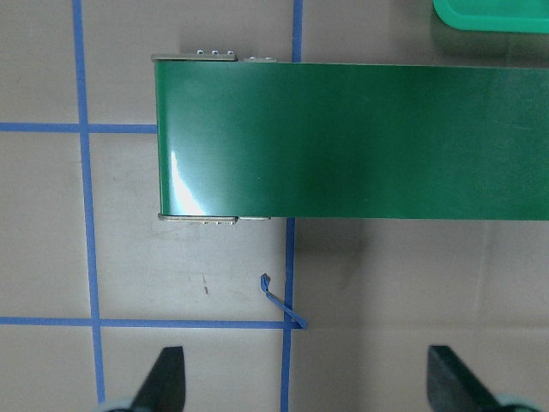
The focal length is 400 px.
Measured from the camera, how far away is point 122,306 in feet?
1.621

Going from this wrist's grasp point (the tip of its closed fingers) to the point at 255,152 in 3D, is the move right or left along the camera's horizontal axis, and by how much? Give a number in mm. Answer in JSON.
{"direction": "left", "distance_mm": 34}

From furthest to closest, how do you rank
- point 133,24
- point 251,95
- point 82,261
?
point 82,261
point 133,24
point 251,95

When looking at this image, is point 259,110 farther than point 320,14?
No

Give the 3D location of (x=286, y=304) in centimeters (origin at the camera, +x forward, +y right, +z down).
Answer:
(49.7, 1.1, 12.4)

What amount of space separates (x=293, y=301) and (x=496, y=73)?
0.333 m

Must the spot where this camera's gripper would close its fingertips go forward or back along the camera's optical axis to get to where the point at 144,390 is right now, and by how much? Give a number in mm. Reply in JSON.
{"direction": "back", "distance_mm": 47}

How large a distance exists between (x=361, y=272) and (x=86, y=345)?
36.0 centimetres

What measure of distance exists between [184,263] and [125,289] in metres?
0.082

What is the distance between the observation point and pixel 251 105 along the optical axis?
381 mm

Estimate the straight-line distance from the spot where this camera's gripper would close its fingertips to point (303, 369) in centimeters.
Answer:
38.6

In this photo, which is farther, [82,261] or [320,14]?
[82,261]

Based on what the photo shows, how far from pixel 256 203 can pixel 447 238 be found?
24.9 centimetres

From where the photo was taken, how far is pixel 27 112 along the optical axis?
45.0 cm

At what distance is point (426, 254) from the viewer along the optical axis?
49.0 centimetres

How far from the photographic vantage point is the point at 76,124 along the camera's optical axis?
1.488 feet

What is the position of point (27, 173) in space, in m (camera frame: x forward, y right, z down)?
(0.462, -0.293, -0.037)

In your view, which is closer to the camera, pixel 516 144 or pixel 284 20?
pixel 516 144

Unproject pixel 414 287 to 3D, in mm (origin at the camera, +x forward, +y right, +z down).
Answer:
(497, 171, 102)

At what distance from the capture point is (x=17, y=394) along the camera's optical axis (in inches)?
20.23

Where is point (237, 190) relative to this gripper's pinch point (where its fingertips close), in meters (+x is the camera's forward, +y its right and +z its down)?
(0.235, -0.053, -0.073)

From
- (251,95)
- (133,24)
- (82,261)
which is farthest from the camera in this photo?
(82,261)

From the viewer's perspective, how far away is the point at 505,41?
1.463 feet

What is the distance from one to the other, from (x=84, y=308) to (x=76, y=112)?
239mm

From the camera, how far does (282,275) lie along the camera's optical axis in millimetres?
491

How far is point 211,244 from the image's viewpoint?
18.97 inches

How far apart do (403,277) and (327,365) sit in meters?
0.151
